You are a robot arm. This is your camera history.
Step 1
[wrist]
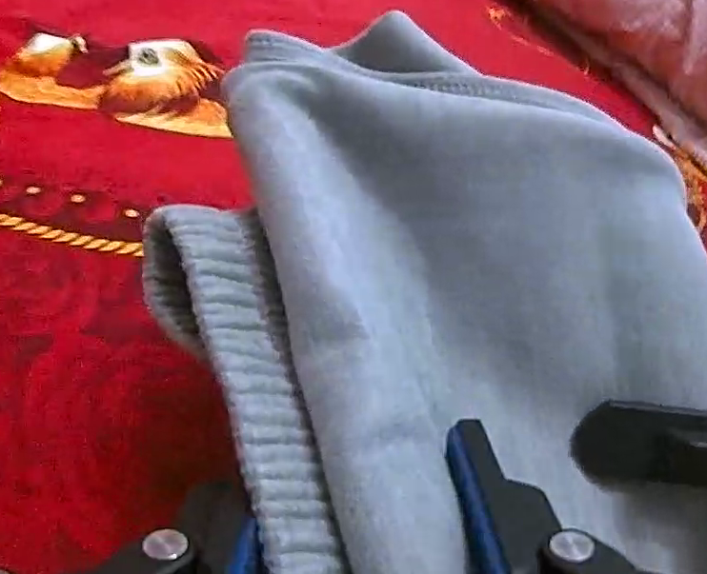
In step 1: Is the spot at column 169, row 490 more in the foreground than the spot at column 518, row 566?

No.

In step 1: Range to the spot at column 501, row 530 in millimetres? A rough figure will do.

84 millimetres.

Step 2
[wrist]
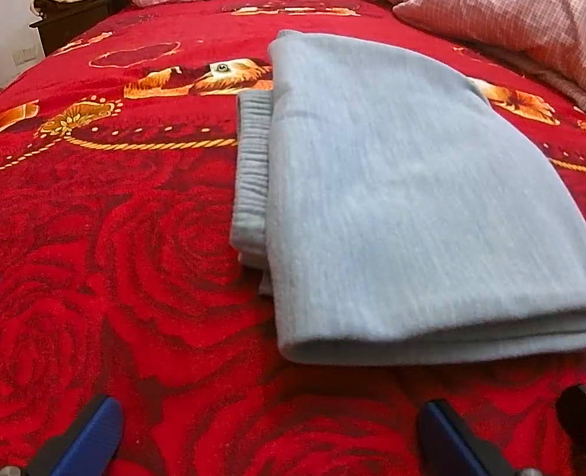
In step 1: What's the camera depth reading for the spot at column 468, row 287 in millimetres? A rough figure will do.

140 millimetres.

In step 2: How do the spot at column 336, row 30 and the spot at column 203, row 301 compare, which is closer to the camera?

The spot at column 203, row 301.

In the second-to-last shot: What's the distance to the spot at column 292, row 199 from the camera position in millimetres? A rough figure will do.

122 millimetres.

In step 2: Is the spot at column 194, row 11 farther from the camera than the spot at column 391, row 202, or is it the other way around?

The spot at column 194, row 11.

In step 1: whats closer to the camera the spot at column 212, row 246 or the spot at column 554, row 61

The spot at column 212, row 246.

